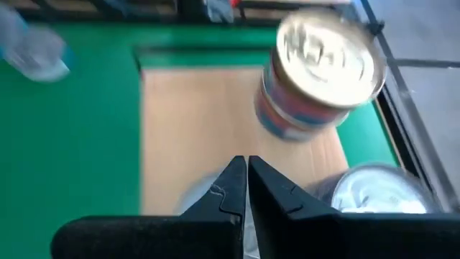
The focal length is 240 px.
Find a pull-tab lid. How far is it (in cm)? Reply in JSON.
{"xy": [331, 63], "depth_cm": 17.4}
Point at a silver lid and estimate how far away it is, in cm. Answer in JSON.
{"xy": [376, 189], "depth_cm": 16.3}
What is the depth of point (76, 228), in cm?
3.4
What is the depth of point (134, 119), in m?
0.384
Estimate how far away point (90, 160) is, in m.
0.347
